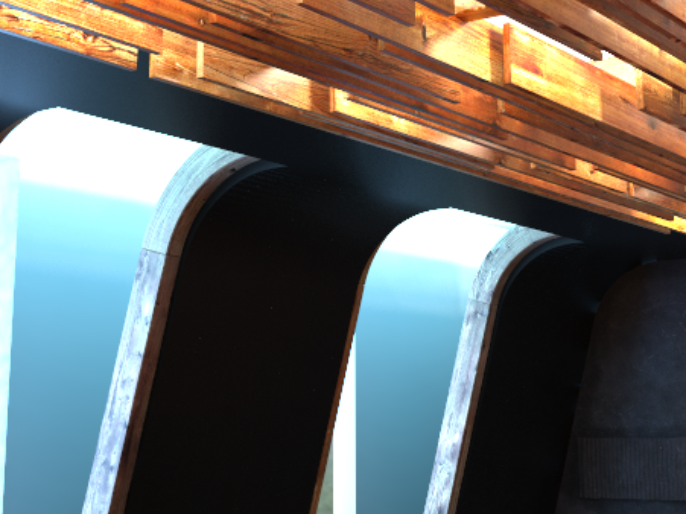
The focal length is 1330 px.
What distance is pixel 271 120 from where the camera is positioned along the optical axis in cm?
539

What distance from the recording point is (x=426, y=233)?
1097 centimetres

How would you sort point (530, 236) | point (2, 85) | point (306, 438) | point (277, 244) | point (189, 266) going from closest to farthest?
point (2, 85), point (189, 266), point (277, 244), point (306, 438), point (530, 236)

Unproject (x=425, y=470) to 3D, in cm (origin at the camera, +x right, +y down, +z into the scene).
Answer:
(64, 165, 1067)

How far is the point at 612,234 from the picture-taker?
8710 millimetres

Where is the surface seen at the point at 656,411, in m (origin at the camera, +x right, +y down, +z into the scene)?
(2.35, 1.14, 10.27)

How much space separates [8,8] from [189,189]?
2852 mm

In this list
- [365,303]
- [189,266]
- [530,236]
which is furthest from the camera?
[365,303]

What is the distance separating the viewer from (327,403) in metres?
7.90

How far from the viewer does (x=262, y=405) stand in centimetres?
740

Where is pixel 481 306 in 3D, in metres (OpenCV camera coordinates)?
(0.95, 0.33, 9.33)

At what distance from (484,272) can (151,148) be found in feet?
8.31

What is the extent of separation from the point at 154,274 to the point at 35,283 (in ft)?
3.72

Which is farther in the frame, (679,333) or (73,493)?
(679,333)

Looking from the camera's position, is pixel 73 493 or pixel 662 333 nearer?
pixel 73 493

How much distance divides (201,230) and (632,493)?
500 cm

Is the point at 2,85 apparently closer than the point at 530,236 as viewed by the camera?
Yes

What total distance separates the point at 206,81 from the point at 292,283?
3.07 meters

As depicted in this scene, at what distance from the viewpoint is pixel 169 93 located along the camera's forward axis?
4.93m

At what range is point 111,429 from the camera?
21.9ft

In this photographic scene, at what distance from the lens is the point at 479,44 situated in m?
4.29

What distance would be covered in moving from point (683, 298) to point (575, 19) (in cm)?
683

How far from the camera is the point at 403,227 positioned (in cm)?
1069
